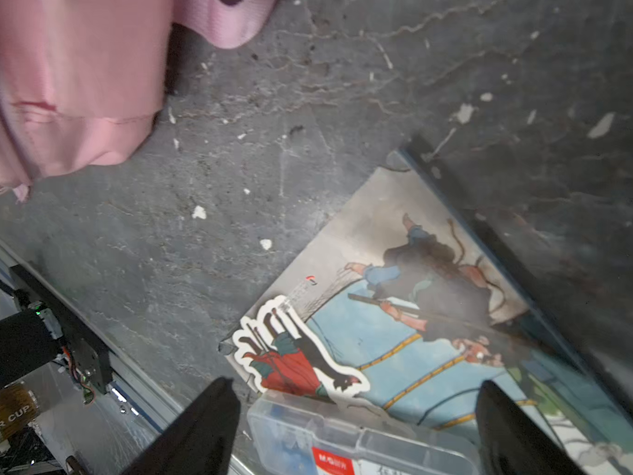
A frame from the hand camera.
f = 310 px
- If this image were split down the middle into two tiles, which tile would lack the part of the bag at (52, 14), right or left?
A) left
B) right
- B) right
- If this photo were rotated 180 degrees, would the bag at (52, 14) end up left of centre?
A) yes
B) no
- B) no
